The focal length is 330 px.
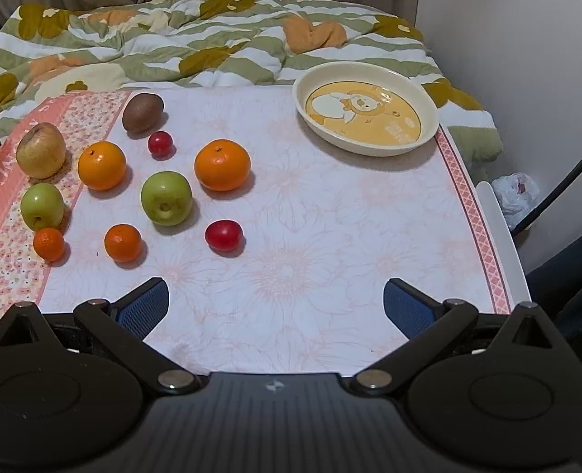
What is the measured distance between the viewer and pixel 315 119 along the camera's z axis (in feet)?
1.377

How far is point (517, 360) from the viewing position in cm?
5.8

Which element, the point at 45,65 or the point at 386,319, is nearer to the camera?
the point at 386,319

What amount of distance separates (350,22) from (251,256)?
1.019 meters

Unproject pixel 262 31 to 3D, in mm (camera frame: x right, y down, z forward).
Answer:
(-81, -626, 898)

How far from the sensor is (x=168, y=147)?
1.219 ft

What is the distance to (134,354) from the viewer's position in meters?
0.067

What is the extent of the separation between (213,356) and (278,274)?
0.095 m

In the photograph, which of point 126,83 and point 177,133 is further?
point 126,83

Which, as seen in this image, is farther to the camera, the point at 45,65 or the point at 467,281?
the point at 45,65

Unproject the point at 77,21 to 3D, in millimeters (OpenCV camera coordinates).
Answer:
(-751, -739, 830)

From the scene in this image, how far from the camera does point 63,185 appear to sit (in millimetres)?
349

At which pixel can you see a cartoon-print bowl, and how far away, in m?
(364, 109), 0.440 m

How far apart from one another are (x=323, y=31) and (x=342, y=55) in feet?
0.399

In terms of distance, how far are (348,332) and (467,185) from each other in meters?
0.229

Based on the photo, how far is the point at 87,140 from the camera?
15.49 inches

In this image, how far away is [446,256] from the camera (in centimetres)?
32.4

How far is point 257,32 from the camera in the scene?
0.898m

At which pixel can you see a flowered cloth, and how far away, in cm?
[314,239], 33.0 cm
